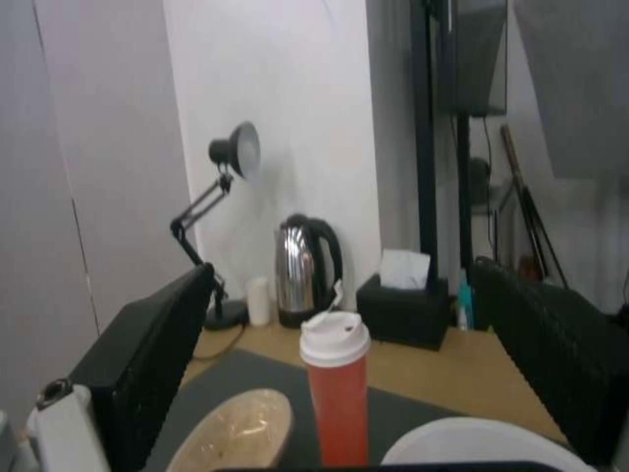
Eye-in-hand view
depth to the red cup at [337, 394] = 37 cm.
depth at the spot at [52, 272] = 108 cm.
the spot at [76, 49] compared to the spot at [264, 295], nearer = The spot at [264, 295].
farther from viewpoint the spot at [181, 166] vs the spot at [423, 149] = The spot at [181, 166].
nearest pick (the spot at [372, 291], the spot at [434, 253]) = The spot at [372, 291].
